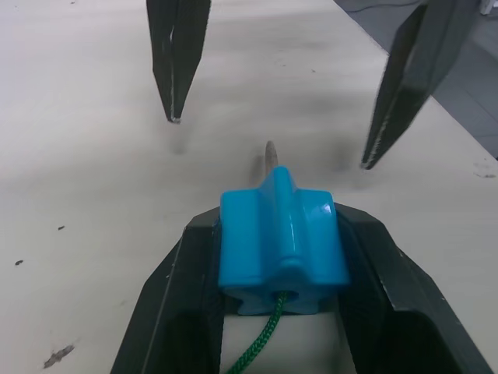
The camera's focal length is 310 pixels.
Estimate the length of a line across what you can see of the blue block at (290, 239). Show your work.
True span ≈ 3.0 cm
Opposite edges: (221, 241), (339, 238)
Apparent span = sqrt((339 - 221)^2 + (241 - 238)^2) = 118 px
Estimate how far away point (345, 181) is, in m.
0.12
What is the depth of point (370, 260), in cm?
6.5
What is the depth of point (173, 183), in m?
0.12
